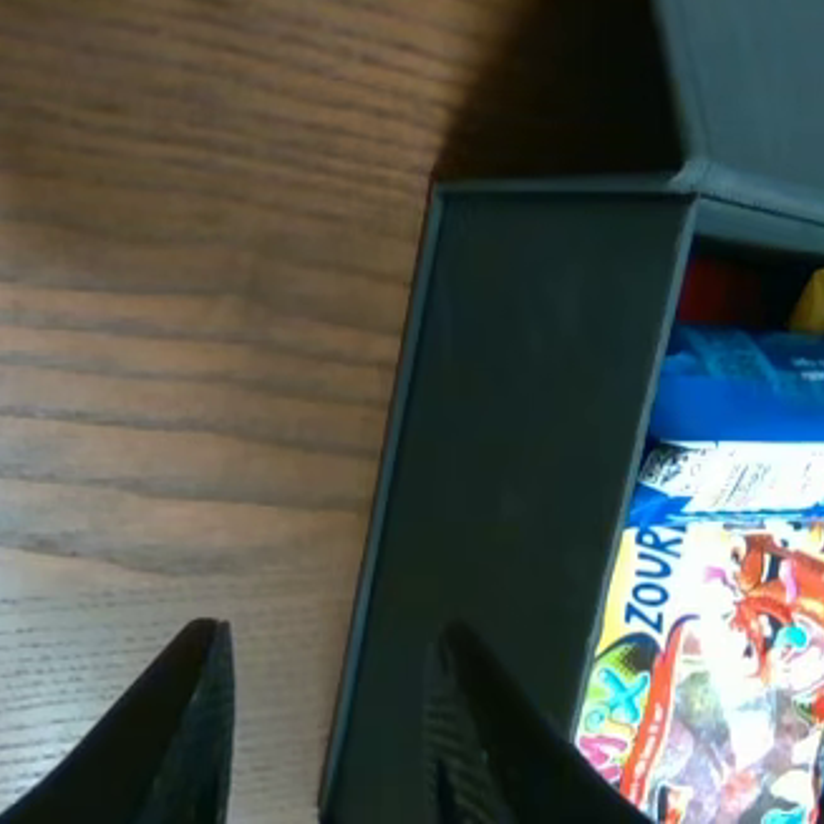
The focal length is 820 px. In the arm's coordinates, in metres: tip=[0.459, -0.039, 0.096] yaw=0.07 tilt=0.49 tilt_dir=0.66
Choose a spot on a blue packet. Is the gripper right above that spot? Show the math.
Blue packet: at (807, 424)
Spot straight below the gripper: (134, 436)
Gap right in the picture ≈ 0.118 m
Gap up in the picture ≈ 0.011 m
Picture right, in the arm's axes = (cos(yaw), sin(yaw)) = (cos(0.07), sin(0.07)) = (0.998, 0.070)
Picture up, in the arm's axes = (-sin(yaw), cos(yaw)) = (-0.070, 0.998)
Move = gap right × picture right + gap up × picture up = 0.118 × (0.998, 0.070) + 0.011 × (-0.070, 0.998) = (0.117, 0.019) m
Goal = tip + move = (0.459, -0.039) + (0.117, 0.019) = (0.576, -0.020) m
Distance to move = √(0.117² + 0.019²) = 0.119 m
Lined up (within 0.02 m)? 0.119 ≥ 0.02, so no
